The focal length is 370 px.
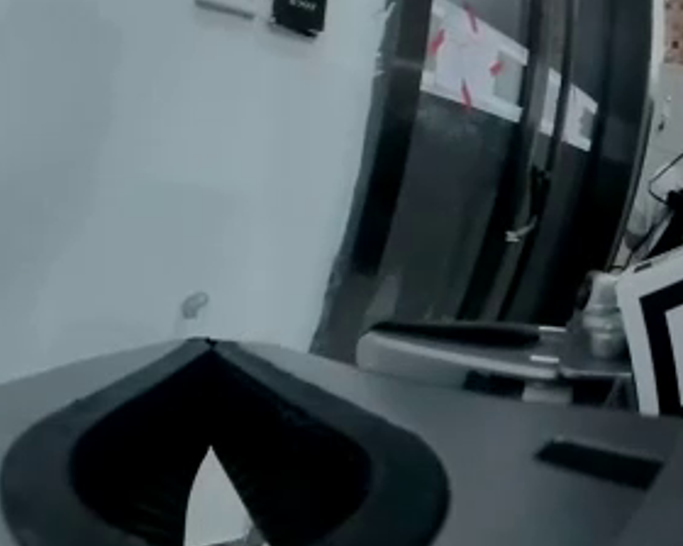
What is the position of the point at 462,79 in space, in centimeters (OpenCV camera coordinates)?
(36.0, -50.3, 95.5)

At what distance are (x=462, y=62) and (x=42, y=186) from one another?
103.6cm

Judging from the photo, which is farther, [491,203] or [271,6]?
[491,203]

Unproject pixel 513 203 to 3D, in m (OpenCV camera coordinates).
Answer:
(0.590, -0.210, 1.281)

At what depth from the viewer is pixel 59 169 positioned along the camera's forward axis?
31.8 cm

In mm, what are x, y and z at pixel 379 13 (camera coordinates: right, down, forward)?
(84, -388, 496)

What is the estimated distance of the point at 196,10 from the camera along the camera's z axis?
335 mm

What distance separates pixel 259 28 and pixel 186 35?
102 millimetres

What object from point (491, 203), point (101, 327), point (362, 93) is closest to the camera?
point (101, 327)

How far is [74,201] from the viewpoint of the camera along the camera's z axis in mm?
345

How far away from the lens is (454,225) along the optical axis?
119.5cm

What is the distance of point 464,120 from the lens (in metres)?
1.02

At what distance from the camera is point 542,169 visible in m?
1.34

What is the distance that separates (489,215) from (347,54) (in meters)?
0.96

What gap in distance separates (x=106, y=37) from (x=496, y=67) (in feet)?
3.66

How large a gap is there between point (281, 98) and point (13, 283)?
435 mm

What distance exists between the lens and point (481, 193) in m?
1.23

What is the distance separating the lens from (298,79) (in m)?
0.46

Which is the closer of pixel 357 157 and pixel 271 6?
pixel 271 6

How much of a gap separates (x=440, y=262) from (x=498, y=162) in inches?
15.07

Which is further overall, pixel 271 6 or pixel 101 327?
pixel 101 327

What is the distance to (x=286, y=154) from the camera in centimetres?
50.3

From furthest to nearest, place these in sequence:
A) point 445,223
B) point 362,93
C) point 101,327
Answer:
point 445,223 > point 362,93 > point 101,327
